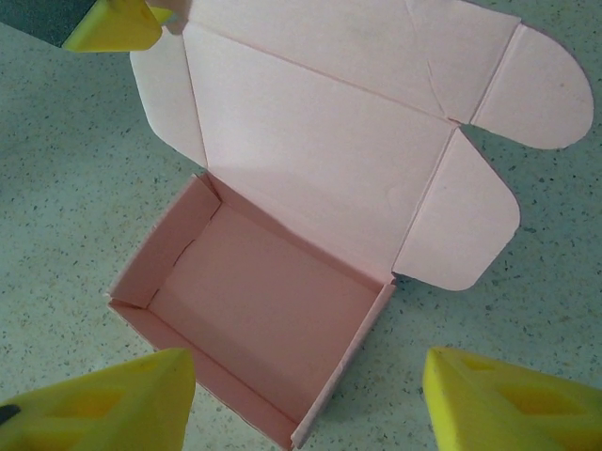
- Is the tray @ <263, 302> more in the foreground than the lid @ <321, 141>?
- No
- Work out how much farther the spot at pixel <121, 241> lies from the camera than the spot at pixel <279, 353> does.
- 1.9 inches
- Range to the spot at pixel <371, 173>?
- 6.7 inches
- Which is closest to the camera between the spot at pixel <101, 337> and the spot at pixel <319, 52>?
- The spot at pixel <319, 52>
